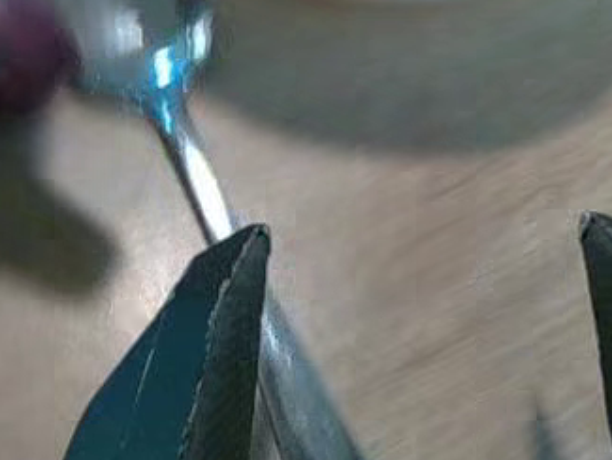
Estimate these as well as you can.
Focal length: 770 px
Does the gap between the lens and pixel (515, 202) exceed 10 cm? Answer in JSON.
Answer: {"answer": true}
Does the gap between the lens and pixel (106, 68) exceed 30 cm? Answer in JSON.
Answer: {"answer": false}
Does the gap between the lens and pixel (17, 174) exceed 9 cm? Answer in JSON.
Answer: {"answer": true}
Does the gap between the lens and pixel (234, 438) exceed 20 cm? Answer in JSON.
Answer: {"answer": false}
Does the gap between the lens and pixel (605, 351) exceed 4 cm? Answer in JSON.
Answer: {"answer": true}
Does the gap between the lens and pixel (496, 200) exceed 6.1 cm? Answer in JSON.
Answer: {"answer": true}
